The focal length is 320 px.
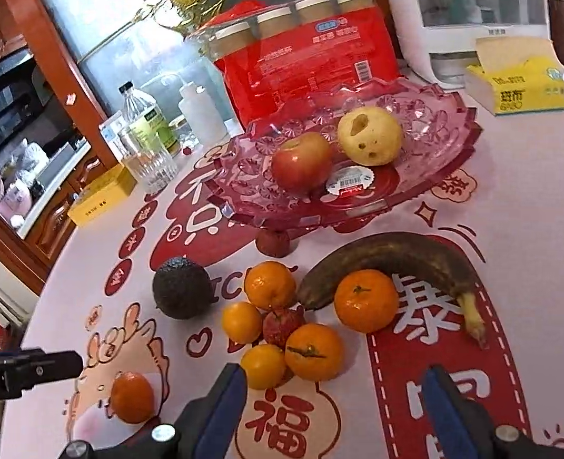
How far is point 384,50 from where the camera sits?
0.461 meters

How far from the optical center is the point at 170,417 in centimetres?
22.7

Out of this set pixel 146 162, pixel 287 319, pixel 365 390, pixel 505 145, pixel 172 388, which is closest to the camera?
pixel 365 390

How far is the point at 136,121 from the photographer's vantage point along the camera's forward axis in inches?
23.13

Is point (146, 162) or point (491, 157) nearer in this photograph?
point (491, 157)

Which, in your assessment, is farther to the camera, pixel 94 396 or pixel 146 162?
pixel 146 162

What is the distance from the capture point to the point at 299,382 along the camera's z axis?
209mm

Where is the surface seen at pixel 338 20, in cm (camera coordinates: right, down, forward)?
(7.1, -33.4, 42.5)

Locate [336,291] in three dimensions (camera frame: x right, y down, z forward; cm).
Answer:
(4.0, 4.6, 23.4)

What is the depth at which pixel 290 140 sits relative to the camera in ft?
1.113

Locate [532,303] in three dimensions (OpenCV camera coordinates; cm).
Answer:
(17.8, 4.7, 17.5)

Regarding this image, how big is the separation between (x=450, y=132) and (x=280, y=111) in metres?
0.219

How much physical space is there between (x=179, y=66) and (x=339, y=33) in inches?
14.42

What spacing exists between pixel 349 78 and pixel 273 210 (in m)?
0.305

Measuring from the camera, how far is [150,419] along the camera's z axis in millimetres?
233

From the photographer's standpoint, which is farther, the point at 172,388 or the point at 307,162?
the point at 307,162

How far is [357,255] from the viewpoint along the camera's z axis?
0.234 metres

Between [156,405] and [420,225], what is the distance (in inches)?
11.37

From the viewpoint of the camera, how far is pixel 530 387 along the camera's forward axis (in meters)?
0.137

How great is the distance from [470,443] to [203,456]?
0.067m

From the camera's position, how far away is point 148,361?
28.3cm

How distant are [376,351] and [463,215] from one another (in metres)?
0.150

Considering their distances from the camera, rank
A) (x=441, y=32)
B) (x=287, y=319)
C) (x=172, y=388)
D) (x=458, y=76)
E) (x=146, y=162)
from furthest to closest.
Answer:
1. (x=146, y=162)
2. (x=458, y=76)
3. (x=441, y=32)
4. (x=172, y=388)
5. (x=287, y=319)
